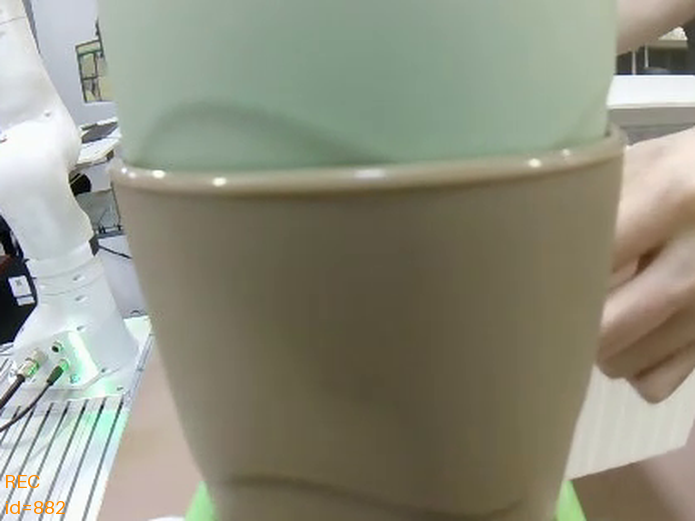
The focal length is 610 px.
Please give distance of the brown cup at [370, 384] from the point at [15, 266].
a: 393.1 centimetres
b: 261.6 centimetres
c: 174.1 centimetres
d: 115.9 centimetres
b
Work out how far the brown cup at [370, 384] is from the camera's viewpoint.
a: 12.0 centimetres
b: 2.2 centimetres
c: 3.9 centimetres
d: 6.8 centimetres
d
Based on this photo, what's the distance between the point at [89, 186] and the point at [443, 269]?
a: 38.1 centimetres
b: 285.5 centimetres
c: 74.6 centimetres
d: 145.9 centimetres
b
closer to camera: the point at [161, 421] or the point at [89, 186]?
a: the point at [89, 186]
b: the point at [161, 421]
b
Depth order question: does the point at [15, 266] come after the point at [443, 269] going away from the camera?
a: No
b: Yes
b
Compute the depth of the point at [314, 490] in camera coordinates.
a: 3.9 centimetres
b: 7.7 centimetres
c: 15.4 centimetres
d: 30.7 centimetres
b
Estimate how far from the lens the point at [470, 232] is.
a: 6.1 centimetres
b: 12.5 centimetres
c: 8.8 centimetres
a
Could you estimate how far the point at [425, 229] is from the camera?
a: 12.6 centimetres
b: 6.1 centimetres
b
